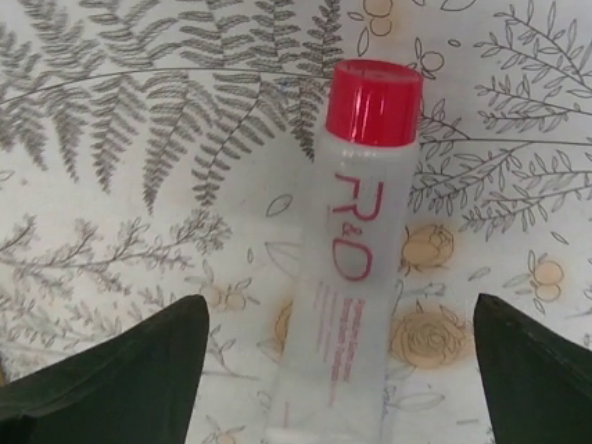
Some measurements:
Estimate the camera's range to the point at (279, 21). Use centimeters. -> about 17.6 cm
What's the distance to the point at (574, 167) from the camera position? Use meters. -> about 0.172 m
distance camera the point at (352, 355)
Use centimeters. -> about 19.3 cm
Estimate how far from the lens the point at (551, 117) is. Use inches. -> about 6.6 in
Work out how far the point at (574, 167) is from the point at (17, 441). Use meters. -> about 0.170 m
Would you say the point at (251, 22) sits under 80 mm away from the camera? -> nope
